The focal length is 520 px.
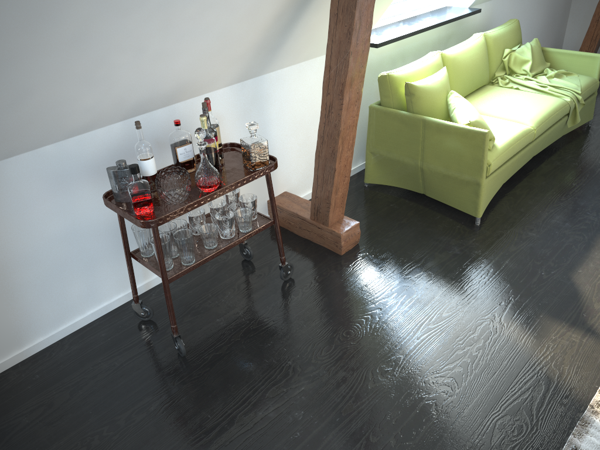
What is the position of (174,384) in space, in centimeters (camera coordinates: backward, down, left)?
(-230, 70, 55)

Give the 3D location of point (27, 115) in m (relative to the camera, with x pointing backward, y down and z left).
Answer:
(-1.96, -0.42, 1.03)

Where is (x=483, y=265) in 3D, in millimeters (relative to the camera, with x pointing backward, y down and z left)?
(-2909, 225, -1029)

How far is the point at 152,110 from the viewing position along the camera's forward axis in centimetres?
253

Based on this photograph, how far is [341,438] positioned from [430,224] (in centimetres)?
166

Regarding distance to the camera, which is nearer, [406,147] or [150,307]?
[150,307]

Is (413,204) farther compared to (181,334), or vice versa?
(413,204)

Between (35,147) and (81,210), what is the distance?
0.37 m

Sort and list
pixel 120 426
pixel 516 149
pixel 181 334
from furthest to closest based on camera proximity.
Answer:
1. pixel 516 149
2. pixel 181 334
3. pixel 120 426

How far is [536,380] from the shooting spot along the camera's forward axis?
221cm

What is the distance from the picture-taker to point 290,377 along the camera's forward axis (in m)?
2.29

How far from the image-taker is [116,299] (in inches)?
108

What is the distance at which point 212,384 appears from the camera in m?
2.28

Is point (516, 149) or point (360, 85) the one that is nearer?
point (360, 85)

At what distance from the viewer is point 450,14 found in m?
4.16

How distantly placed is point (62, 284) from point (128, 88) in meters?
1.00

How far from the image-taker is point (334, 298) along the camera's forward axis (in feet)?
8.97

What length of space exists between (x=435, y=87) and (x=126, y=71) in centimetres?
199

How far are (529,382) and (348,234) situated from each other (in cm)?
124

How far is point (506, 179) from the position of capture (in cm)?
354

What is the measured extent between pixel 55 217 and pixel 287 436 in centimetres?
140

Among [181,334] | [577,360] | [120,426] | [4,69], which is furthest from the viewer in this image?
[181,334]

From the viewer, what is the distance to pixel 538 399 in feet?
6.96
